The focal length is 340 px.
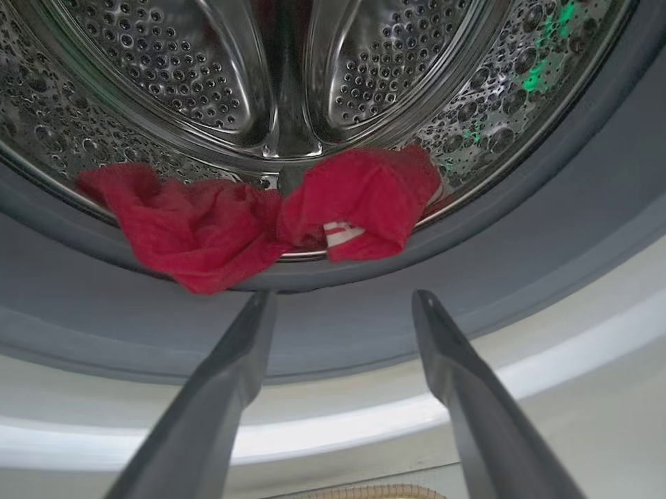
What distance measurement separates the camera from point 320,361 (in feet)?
0.486

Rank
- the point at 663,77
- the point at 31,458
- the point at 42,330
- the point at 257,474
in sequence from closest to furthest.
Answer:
the point at 663,77
the point at 42,330
the point at 31,458
the point at 257,474

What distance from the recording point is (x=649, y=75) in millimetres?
101

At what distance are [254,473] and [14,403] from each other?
136 millimetres

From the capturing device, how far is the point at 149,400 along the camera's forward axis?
16.2cm

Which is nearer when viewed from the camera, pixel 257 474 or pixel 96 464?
pixel 96 464

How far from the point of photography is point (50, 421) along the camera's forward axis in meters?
0.151

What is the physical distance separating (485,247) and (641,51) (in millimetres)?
83

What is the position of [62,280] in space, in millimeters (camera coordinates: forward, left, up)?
(147, 115, -13)

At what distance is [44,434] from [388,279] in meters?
0.179

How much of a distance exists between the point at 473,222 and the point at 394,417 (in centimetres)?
13.6

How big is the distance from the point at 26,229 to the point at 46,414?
3.26 inches

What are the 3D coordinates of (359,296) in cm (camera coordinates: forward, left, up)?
(16.3, -1.3, -2.3)

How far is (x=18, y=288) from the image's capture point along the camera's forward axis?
0.133 metres

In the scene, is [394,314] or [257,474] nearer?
[394,314]

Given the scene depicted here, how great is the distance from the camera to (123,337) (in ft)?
0.467

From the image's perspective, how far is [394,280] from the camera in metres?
0.164

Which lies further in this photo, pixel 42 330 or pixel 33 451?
pixel 33 451

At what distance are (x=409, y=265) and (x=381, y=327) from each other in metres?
0.035

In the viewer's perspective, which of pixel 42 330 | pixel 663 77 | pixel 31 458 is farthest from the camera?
pixel 31 458

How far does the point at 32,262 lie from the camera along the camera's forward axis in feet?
0.473

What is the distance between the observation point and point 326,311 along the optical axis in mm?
161

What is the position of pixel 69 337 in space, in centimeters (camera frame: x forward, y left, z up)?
(13.3, 10.3, -3.4)
